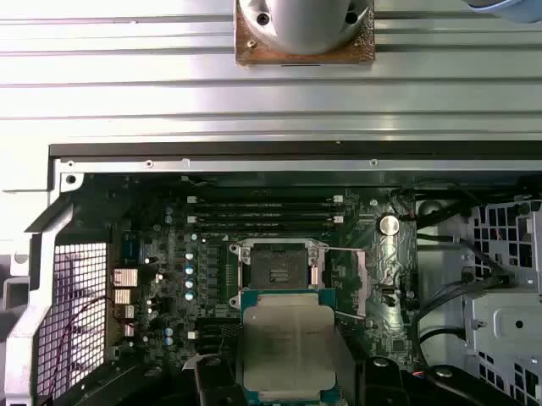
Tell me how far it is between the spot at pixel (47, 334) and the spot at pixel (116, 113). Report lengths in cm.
25
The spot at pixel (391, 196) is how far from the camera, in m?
0.35
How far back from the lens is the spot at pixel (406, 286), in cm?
34
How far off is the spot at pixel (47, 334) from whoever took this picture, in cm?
23
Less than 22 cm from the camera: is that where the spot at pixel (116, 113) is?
No.
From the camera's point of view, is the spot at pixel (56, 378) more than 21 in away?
No.
